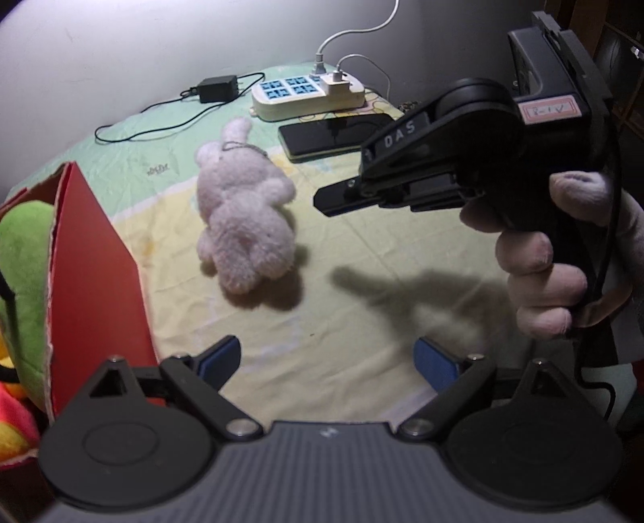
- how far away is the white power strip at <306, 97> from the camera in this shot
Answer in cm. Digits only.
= 37.3
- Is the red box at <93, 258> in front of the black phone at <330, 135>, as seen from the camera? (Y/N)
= Y
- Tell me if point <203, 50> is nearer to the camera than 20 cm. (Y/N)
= N
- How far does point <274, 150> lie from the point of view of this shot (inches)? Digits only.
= 13.6
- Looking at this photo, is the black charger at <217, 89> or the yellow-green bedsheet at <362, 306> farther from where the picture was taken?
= black charger
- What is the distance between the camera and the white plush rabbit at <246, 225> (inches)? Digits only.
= 8.3
